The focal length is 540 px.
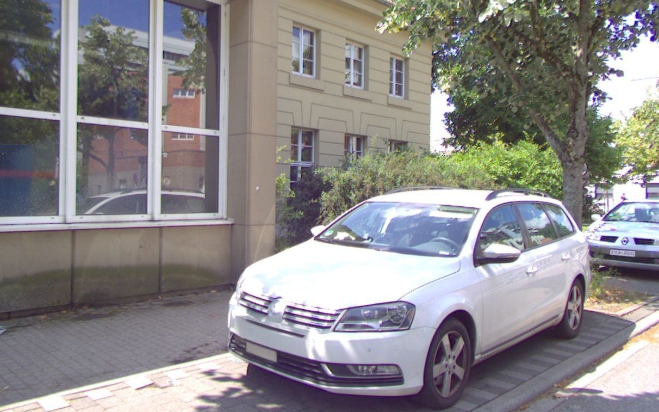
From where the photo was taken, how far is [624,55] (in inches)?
385

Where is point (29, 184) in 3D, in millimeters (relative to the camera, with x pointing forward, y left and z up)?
(6614, 3946, 267)

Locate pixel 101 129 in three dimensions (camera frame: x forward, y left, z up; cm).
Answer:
(678, 302, 97)

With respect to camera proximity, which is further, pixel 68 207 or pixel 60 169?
pixel 68 207

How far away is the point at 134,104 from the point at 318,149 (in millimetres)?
10262

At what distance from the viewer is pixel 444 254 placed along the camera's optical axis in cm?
423

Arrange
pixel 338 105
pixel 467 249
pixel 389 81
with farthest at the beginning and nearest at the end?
pixel 389 81
pixel 338 105
pixel 467 249

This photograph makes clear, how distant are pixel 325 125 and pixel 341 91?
55.1 inches

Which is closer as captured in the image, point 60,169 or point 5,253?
point 5,253

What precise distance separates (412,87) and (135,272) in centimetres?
1699

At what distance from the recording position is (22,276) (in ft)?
17.8

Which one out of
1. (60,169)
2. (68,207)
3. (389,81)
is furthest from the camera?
(389,81)

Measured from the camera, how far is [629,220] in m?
11.1

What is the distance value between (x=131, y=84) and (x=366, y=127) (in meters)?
12.5

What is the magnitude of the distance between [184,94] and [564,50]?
5910mm

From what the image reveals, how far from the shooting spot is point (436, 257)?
13.8 feet

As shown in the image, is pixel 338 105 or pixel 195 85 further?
pixel 338 105

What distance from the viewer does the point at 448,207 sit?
5.03 metres

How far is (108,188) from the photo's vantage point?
24.1ft

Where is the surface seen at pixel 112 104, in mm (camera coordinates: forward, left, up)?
(8179, 3444, 1560)

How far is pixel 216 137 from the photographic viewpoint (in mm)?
7806

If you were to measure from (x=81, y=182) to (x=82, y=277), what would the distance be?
5.88 feet

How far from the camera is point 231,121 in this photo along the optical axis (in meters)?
7.65
